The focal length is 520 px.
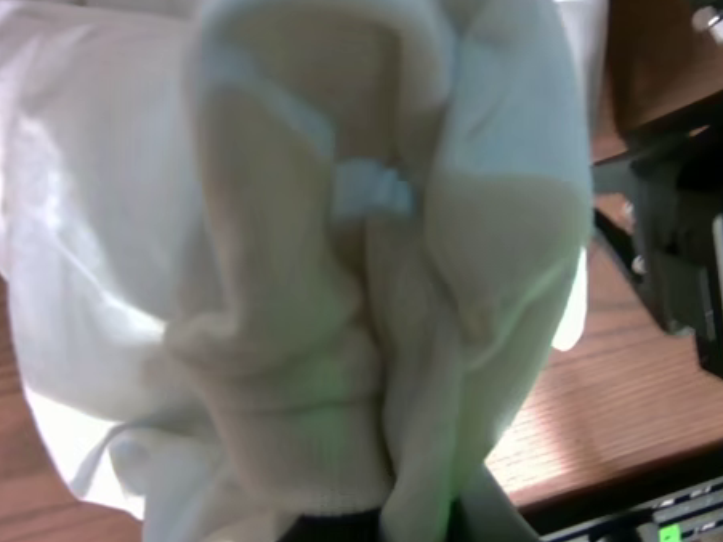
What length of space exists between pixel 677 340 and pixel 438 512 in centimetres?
28.1

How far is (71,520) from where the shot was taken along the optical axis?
0.315 m

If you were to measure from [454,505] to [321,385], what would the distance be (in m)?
0.027

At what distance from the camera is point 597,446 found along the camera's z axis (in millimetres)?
321

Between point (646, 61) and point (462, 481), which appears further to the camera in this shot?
point (646, 61)

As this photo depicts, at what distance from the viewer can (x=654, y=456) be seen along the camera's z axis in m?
0.329

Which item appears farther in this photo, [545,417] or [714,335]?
[545,417]

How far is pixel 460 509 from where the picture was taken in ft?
0.206

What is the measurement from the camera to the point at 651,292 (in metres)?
0.159

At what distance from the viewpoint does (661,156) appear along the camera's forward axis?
13.6 cm

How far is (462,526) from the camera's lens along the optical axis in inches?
2.35

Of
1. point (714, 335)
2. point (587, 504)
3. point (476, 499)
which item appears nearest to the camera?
point (476, 499)

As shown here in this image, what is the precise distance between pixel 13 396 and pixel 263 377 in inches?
9.92

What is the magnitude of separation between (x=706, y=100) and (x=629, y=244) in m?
0.060

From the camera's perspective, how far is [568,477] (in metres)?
0.331

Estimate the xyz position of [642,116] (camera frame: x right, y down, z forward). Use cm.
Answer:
(13.0, -7.2, 22.7)

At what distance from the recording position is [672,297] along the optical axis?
146 millimetres

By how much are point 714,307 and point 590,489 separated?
10.10 inches

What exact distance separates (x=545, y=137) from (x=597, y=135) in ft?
0.552

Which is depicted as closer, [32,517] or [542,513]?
[32,517]

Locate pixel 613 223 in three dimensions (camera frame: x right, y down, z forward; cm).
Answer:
(9.8, -1.8, 19.3)

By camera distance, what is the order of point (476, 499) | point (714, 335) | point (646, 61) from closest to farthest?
point (476, 499)
point (714, 335)
point (646, 61)

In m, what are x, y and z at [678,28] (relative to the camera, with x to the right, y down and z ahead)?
(0.138, -0.106, 0.212)
